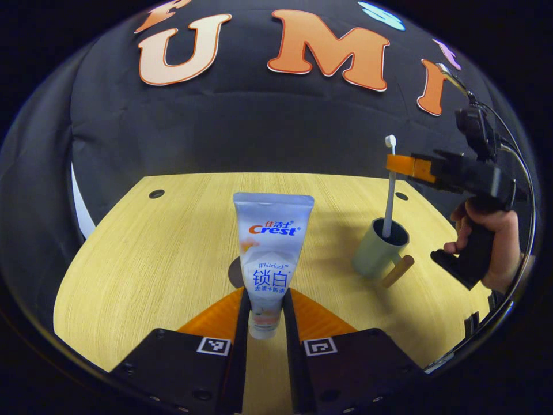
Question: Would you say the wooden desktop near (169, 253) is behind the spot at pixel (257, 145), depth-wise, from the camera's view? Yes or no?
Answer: no

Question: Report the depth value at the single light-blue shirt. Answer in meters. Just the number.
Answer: can't see any single light-blue shirt

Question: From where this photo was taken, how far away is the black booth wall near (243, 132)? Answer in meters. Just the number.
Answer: 0.548

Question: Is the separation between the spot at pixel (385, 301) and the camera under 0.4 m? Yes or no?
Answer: yes

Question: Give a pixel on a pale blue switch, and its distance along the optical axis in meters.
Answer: no pale blue switch in this image

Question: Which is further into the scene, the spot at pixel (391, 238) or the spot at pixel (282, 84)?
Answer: spot at pixel (282, 84)

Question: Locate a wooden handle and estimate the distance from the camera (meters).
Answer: (398, 271), 0.259 m

